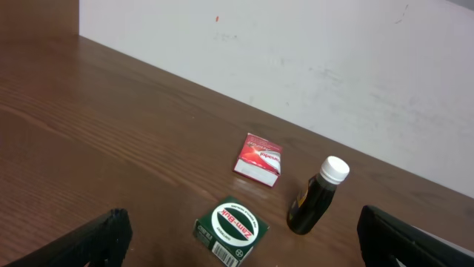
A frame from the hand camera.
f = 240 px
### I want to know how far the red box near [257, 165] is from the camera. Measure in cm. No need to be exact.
~37 centimetres

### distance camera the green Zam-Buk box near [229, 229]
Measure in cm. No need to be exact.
~26 centimetres

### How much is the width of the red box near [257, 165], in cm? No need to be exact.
~7 centimetres

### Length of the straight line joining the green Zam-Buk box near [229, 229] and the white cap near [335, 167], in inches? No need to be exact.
~5 inches

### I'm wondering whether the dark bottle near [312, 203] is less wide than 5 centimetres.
yep

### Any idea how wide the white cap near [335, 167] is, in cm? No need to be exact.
~3 centimetres

